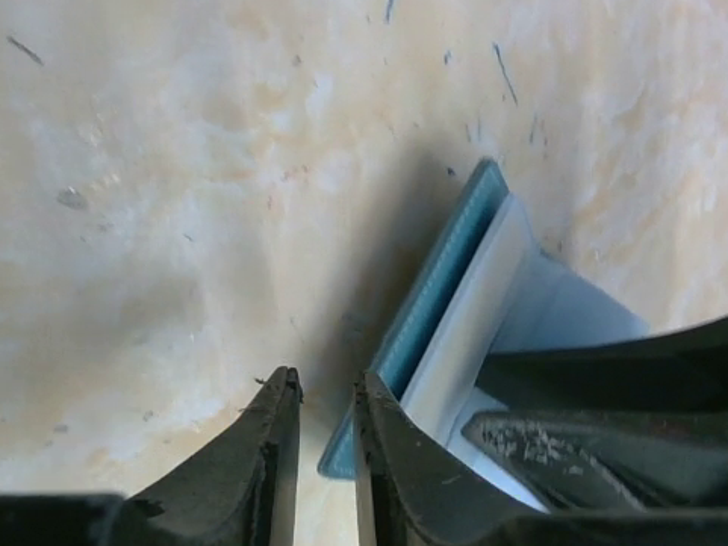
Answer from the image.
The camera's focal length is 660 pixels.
- estimated depth of point (235, 93): 0.163 m
- estimated depth of point (159, 319): 0.162 m
- estimated depth of point (494, 404): 0.245 m
- estimated depth of point (135, 209): 0.152 m
- estimated depth of point (435, 415): 0.216 m
- estimated depth of point (242, 400): 0.185 m
